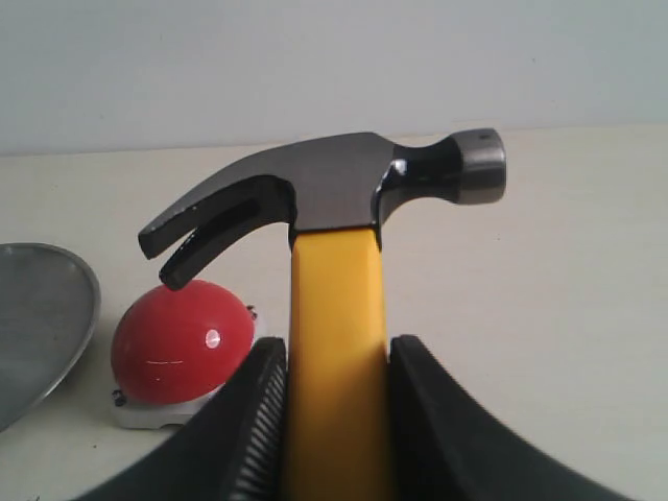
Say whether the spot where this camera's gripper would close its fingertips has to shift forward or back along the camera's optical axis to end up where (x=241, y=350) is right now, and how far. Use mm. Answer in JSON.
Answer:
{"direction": "forward", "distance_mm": 211}

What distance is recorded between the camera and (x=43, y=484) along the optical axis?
1.052ft

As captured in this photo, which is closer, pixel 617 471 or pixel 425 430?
pixel 425 430

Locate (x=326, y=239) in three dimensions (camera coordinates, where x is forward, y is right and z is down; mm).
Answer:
(110, -1, 2)

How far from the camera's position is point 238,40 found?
51.7 centimetres

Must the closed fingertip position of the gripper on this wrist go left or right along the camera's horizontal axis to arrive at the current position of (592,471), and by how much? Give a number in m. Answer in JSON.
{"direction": "right", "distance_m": 0.149}

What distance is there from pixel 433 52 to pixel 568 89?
0.490 ft

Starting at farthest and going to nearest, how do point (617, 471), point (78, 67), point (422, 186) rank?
point (78, 67) → point (617, 471) → point (422, 186)

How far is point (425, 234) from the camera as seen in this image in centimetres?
46.2

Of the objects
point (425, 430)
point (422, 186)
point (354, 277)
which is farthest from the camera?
point (422, 186)

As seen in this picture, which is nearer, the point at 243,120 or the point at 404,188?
the point at 404,188

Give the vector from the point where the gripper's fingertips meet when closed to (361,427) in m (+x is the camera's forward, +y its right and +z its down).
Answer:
(-0.030, 0.004, 0.001)

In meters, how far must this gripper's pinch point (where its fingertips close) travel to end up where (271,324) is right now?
0.287

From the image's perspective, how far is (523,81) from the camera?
0.537 metres

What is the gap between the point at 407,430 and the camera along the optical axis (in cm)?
9.5

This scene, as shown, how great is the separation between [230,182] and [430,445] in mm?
83

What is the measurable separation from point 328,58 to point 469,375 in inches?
13.35

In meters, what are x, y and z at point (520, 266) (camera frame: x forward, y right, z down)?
(0.422, 0.154, 0.029)

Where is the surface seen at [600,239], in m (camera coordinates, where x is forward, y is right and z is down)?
(0.438, 0.227, 0.007)

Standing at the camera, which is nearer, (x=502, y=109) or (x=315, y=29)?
(x=315, y=29)

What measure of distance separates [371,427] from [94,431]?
1.047 ft

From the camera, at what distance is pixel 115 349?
0.328m

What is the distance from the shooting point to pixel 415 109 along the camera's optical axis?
0.562 m

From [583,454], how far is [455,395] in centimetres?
27.3

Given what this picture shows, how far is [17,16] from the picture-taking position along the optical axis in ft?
1.671

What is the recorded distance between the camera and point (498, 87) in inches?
21.32

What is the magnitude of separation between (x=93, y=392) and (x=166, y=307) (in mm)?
104
